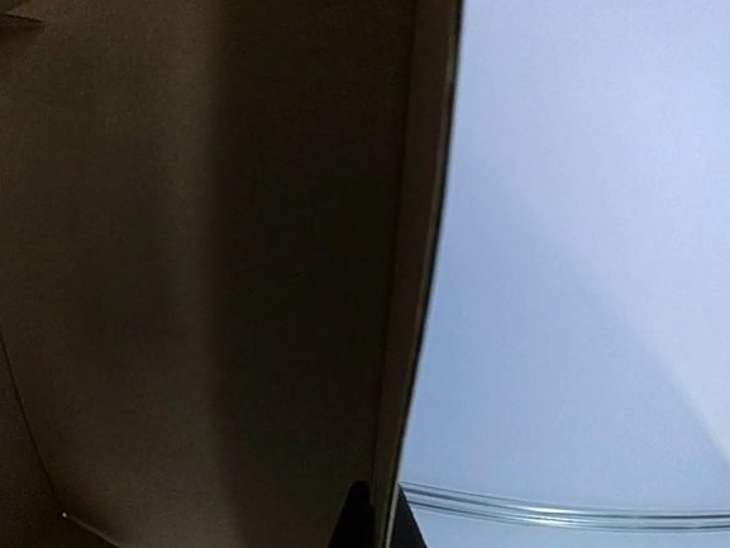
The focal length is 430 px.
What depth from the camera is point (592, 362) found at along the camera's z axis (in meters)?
0.51

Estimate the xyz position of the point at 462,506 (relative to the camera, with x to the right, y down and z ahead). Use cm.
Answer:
(16.4, 39.4, 64.6)

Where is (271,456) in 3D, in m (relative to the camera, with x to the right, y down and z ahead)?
(-0.034, 0.065, 0.143)

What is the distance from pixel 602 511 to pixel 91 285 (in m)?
0.81

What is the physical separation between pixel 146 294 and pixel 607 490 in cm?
74.6

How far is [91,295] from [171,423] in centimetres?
5.8

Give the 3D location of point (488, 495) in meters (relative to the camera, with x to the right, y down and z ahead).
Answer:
(0.209, 0.374, 0.644)

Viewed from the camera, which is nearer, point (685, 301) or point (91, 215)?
point (91, 215)

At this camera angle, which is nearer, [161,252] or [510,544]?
[161,252]

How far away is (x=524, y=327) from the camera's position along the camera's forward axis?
1.705 feet

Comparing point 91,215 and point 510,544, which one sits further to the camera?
point 510,544

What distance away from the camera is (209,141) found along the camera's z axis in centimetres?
11.7

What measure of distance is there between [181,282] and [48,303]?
0.246 ft

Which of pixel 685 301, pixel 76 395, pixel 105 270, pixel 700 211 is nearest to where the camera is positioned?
pixel 105 270

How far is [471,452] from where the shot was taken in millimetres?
616

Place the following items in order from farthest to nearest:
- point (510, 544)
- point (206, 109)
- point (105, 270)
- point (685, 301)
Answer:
point (510, 544)
point (685, 301)
point (105, 270)
point (206, 109)

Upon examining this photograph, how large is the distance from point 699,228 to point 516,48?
306mm

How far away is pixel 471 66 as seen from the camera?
427 millimetres

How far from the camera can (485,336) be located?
0.54 metres

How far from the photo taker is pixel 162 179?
12.3 cm

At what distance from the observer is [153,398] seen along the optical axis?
0.15 m

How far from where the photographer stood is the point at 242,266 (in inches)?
4.90

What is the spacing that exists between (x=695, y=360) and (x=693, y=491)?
0.30 meters
